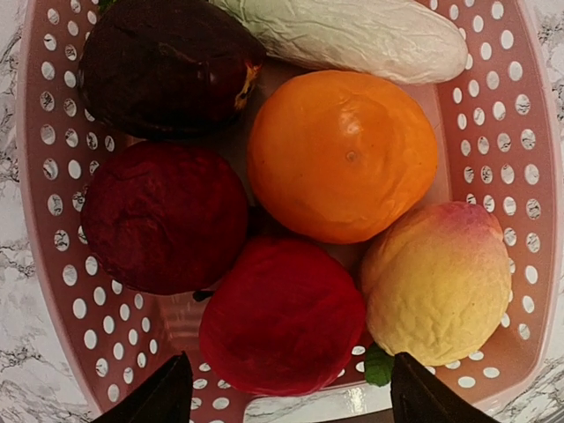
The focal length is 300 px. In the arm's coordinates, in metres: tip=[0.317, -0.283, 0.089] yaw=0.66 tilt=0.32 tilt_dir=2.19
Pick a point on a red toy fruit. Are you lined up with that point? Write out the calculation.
Red toy fruit: pixel (283, 321)
Spot straight below the gripper: (290, 363)
Gap right in the image: about -0.002 m
Gap up in the image: about 0.015 m
Image right, in the arm's axes = (cos(yaw), sin(yaw)) = (cos(0.66), sin(0.66)) = (0.790, 0.613)
Image up, in the arm's axes = (-sin(yaw), cos(yaw)) = (-0.613, 0.790)
Move = gap right * image right + gap up * image up = -0.002 * (0.790, 0.613) + 0.015 * (-0.613, 0.790) = (-0.011, 0.011) m
Goal = tip + move = (0.317, -0.283) + (-0.011, 0.011) = (0.306, -0.272) m
Length of the move = sqrt((-0.011)^2 + 0.011^2) = 0.016 m
Lined up (within 0.02 m)? 0.016 < 0.02, so yes
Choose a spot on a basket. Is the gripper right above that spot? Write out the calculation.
Basket: pixel (492, 116)
Spot straight below the gripper: (290, 363)
Gap right in the image: about 0.098 m
Gap up in the image: about 0.096 m
Image right, in the arm's axes = (cos(yaw), sin(yaw)) = (cos(0.66), sin(0.66)) = (0.790, 0.613)
Image up, in the arm's axes = (-sin(yaw), cos(yaw)) = (-0.613, 0.790)
Move = gap right * image right + gap up * image up = 0.098 * (0.790, 0.613) + 0.096 * (-0.613, 0.790) = (0.019, 0.136) m
Goal = tip + move = (0.317, -0.283) + (0.019, 0.136) = (0.336, -0.147) m
Length of the move = sqrt(0.019^2 + 0.136^2) = 0.137 m
Lined up (within 0.02 m)? 0.137 >= 0.02, so no
